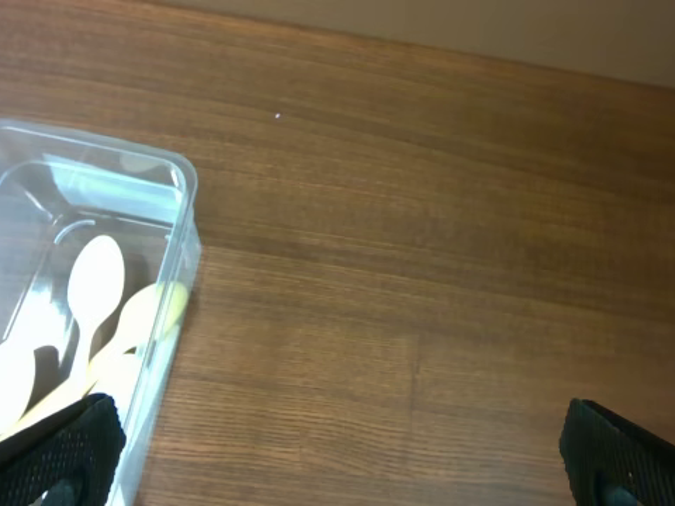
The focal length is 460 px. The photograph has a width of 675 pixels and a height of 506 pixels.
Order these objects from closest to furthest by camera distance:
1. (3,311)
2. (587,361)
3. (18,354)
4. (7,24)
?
(18,354) → (3,311) → (587,361) → (7,24)

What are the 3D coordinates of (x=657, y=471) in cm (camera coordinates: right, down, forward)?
(4.8, 3.3, 6.7)

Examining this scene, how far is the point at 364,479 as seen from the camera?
0.312m

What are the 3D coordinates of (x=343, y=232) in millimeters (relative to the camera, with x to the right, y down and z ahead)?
(5, -17, 374)

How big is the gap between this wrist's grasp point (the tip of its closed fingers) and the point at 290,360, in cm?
24.5

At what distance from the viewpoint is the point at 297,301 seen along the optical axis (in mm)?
349

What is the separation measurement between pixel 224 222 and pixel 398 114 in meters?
0.189

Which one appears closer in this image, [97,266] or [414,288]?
[97,266]

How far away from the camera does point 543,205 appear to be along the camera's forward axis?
16.04 inches

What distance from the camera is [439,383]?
34.1cm

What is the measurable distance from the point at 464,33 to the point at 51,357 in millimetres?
443

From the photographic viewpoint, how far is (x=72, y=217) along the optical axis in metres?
0.342

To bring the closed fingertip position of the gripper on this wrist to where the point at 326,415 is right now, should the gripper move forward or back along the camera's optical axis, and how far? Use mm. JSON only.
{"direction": "forward", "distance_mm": 229}

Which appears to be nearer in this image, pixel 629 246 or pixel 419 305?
pixel 419 305

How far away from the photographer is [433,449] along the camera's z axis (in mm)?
325

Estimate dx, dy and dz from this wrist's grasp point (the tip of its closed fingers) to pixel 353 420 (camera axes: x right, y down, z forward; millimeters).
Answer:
(11, 85, 229)

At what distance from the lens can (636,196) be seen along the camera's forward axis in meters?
0.424

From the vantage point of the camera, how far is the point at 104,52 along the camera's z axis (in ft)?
1.325

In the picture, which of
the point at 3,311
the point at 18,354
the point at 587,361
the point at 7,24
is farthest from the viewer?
the point at 7,24

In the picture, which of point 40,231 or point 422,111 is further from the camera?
point 422,111

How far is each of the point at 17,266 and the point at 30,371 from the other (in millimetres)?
82

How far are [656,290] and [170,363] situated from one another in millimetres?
404

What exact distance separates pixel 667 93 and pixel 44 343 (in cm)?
61.9

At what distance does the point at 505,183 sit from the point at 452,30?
15.9 cm

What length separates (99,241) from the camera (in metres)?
0.321

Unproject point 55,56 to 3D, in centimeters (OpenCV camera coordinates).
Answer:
(-24.7, -17.2, 39.6)

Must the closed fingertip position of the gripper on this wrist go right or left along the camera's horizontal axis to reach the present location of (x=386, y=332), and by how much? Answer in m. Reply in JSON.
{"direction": "right", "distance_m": 0.037}
